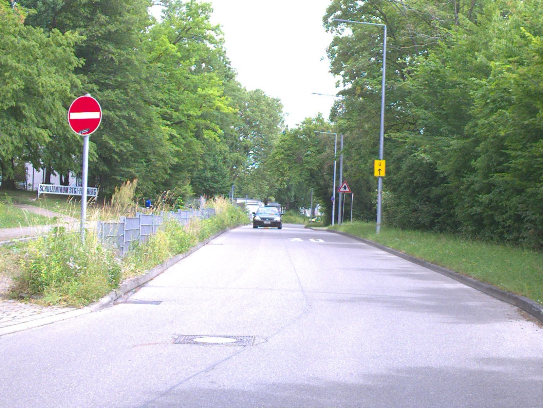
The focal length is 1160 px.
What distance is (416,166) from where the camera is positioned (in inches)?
1706

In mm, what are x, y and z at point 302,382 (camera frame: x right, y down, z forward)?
(253, 1441, 9485)

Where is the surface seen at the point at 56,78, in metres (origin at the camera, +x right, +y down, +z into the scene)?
(-10.02, -5.79, 54.40)

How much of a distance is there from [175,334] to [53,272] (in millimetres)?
3201

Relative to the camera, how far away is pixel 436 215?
43.4 m

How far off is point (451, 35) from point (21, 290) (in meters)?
28.5

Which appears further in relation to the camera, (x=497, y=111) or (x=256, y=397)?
(x=497, y=111)

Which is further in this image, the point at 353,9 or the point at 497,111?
the point at 353,9

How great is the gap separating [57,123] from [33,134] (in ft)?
6.60

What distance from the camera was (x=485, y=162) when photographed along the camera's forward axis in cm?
3443

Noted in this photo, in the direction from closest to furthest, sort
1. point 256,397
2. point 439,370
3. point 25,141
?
point 256,397, point 439,370, point 25,141

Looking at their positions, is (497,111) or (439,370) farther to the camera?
(497,111)

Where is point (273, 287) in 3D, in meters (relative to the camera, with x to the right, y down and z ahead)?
(0.03, 1.37, 19.22)

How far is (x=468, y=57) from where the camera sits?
3766 cm

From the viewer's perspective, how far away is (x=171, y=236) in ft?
81.9

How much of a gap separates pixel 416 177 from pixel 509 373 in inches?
1362

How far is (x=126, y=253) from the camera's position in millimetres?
16853

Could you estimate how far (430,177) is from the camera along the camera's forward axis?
142ft

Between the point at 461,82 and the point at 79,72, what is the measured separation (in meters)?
27.8

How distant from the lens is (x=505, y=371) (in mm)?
10370

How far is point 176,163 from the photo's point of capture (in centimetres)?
7315

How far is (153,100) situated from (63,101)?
15.1 meters

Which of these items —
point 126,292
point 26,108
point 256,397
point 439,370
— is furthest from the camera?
point 26,108
